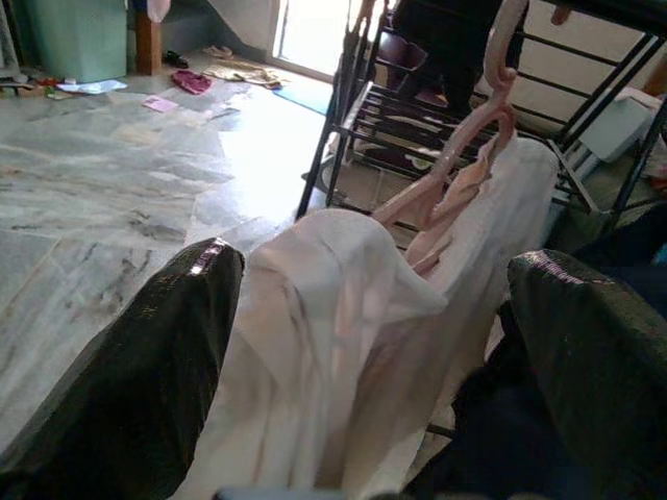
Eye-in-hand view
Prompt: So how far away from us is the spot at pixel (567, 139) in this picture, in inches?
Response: 40.8 in

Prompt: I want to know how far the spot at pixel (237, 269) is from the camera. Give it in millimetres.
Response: 101 mm

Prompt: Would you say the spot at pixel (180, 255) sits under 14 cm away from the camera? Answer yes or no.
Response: yes

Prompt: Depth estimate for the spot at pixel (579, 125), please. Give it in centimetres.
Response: 103.2 cm

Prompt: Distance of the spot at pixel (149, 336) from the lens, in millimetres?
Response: 62 mm

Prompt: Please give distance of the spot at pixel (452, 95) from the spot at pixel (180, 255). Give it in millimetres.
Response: 1064 mm

